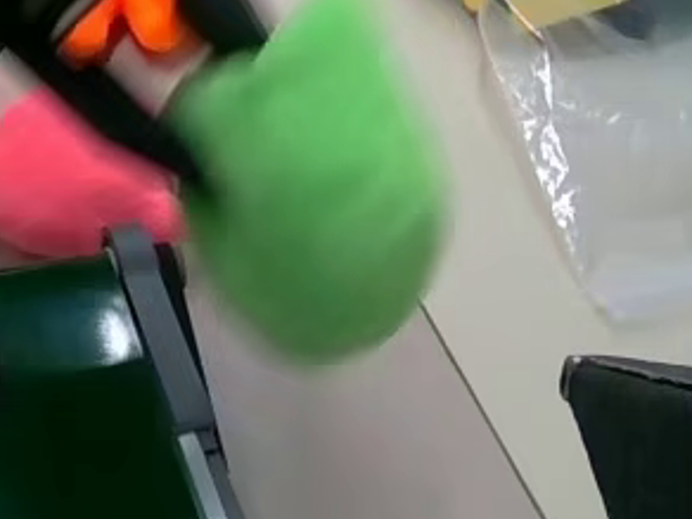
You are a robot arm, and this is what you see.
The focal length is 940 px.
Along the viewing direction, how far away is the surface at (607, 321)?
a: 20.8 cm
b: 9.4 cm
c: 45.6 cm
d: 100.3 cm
c

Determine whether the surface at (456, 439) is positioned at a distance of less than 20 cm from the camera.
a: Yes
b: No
b

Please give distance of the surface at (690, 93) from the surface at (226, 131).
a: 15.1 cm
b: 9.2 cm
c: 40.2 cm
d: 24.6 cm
c

